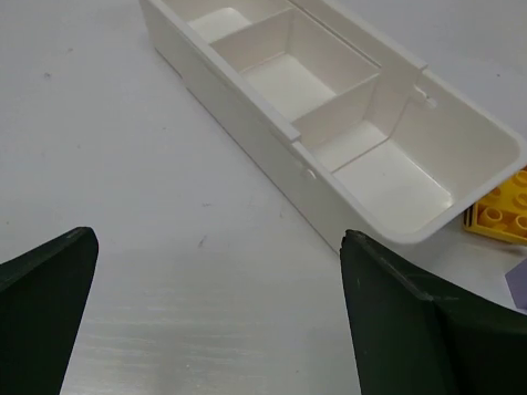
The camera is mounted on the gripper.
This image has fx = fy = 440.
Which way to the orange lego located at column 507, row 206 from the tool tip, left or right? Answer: right
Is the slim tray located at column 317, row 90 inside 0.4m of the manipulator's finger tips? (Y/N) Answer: Y
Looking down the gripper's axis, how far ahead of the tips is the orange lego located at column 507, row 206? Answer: 0.067m
